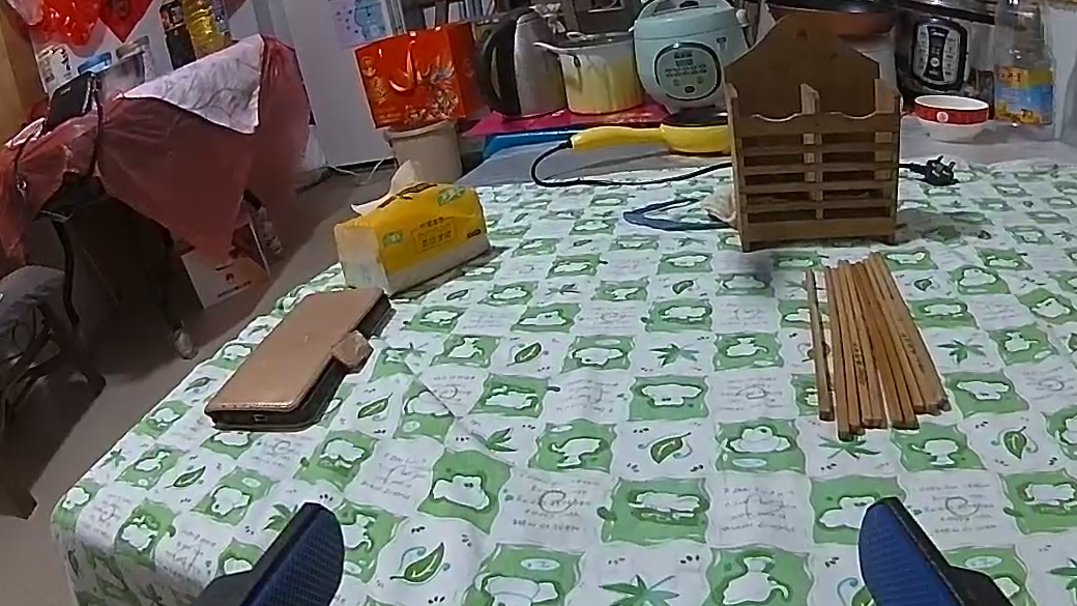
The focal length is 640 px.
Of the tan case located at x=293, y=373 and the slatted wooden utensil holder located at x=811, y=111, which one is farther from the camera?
The slatted wooden utensil holder.
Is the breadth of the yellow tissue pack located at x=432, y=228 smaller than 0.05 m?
No.
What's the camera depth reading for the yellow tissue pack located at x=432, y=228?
About 0.547 m.
